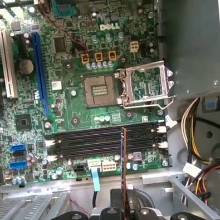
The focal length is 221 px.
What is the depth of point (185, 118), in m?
0.301
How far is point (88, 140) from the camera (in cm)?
30.0
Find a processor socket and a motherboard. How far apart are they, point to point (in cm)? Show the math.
Processor socket: pixel (99, 90), depth ≈ 29.9 cm
Motherboard: pixel (69, 83), depth ≈ 29.9 cm
Gap in the image plane ≈ 4.2 cm
Depth gap = 29.9 − 29.9 = 0.0 cm
Distance = √(gap in the image plane² + depth gap²) = √(4.2² + 0.0²) = 4.2 cm
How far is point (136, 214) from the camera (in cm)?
11.8
